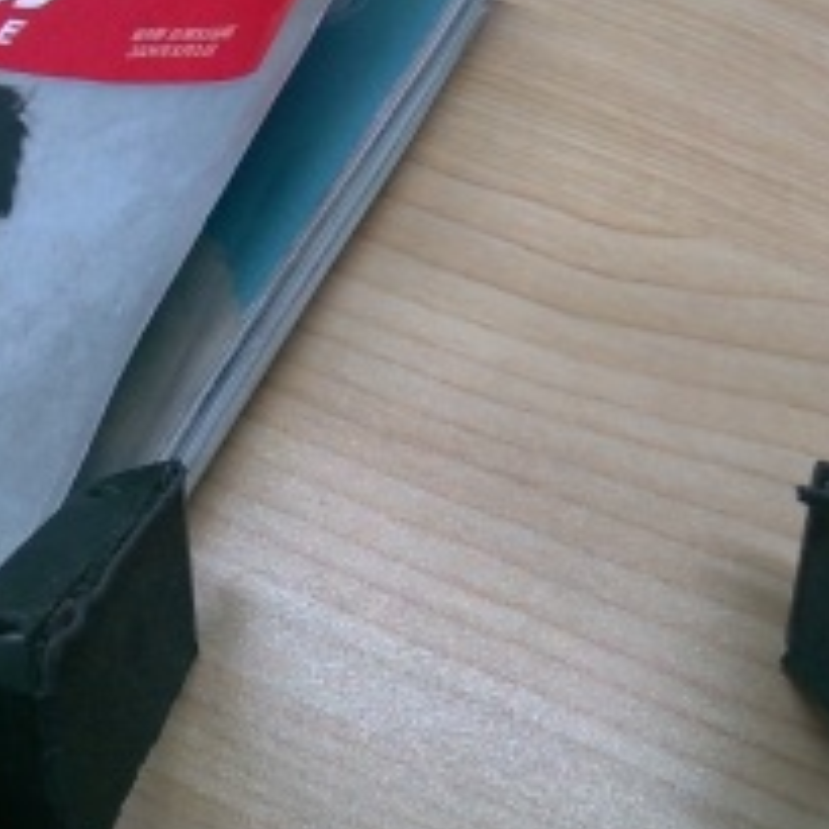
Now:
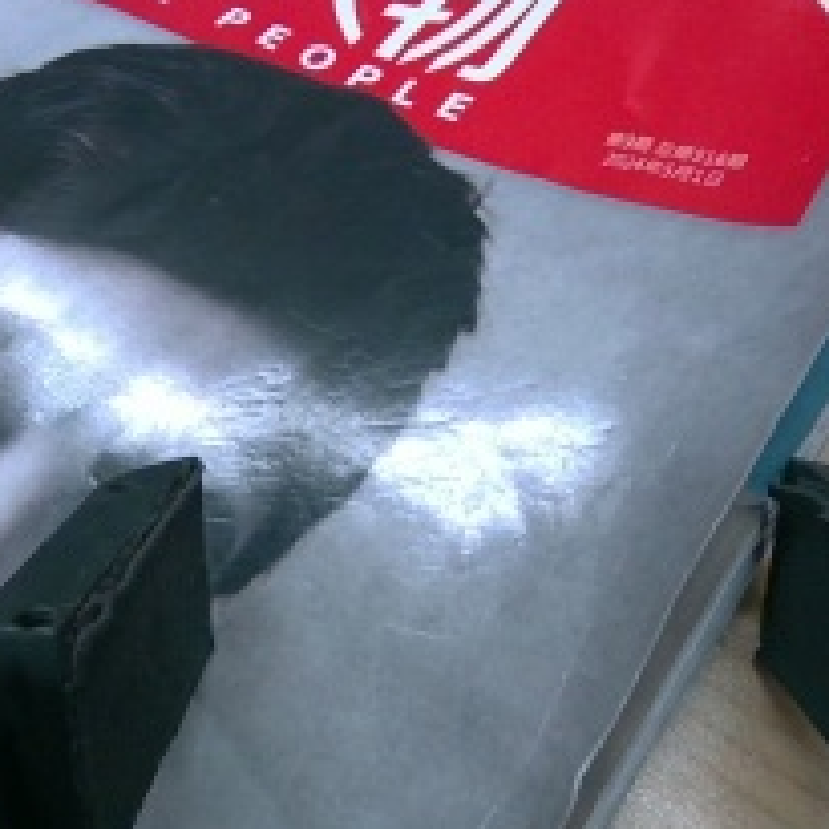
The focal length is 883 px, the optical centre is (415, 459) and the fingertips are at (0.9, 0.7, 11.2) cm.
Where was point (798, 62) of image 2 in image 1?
out of view
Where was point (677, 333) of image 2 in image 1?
[168, 179]
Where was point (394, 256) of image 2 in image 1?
out of view
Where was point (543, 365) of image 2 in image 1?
[64, 230]
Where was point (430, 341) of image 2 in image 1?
out of view
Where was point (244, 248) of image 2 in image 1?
out of view
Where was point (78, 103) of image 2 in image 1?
out of view
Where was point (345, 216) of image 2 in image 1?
out of view
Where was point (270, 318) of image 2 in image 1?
out of view
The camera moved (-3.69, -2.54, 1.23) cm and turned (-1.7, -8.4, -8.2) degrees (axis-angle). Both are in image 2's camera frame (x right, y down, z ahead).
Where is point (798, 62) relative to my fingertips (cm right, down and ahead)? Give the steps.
In image 1: out of view, so can't triangulate
Depth by eye ≈ 13.5 cm
Right of the camera = (x - centre x) * depth / focal length = (798 - 415) * 13.5 / 883 = 5.9 cm
Down from the camera = (y - centre y) * depth / focal length = (62 - 459) * 13.5 / 883 = -6.1 cm
Offset = (right, down, depth) - fingertips = (5.9, -6.1, 13.5) - (0.9, 0.7, 11.2) = (5.0, -6.8, 2.3) cm
Would the fingertips close on that exact spot? no
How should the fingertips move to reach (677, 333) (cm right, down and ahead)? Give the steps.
In image 1: (168, 179)
Lens distortion: small
Corrected for the turn = (168, 179) rotated by (1.7, 8.4, 8.2) degrees = (344, 135)
Parallax in x = 344 - 677 = -333 px
Pixels from centre = 344 - 415 = -71 px
Depth = (focal length * move right - pixels from centre * move ahead) / parallax = (883 * (-3.69) - (-71) * 1.23) / (-333) = (-3258.27 - (-87.33)) / (-333) = -3170.94 / (-333) = 9.5 cm
Right of the camera = (x - centre x) * depth / focal length = (677 - 415) * 9.5 / 883 = 2.8 cm
Down from the camera = (y - centre y) * depth / focal length = (333 - 459) * 9.5 / 883 = -1.4 cm
Offset = (right, down, depth) - fingertips = (2.8, -1.4, 9.5) - (0.9, 0.7, 11.2) = (1.9, -2.1, -1.7) cm
Would the fingertips close on that exact spot? no
